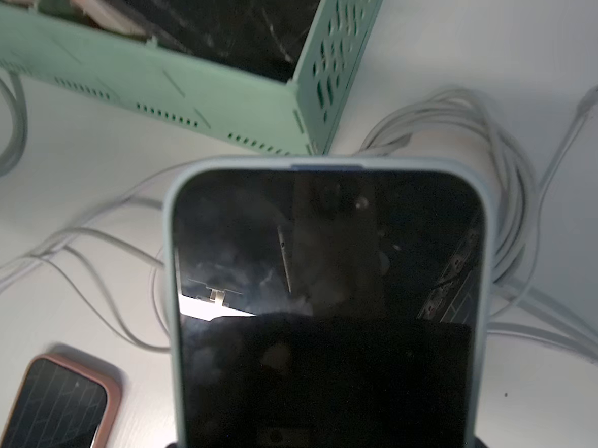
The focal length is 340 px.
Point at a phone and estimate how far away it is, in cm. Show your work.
Position in the image: (330, 268)
Endpoints: (172, 354), (482, 354)
Span in pixels = 482 - 172 = 310 px
Actual span ≈ 7.4 cm
Distance = focal length × actual span / span in pixels = 340 × 7.4 / 310 = 8.1 cm
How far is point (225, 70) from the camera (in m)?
0.166
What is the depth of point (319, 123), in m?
0.211
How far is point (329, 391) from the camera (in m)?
0.085
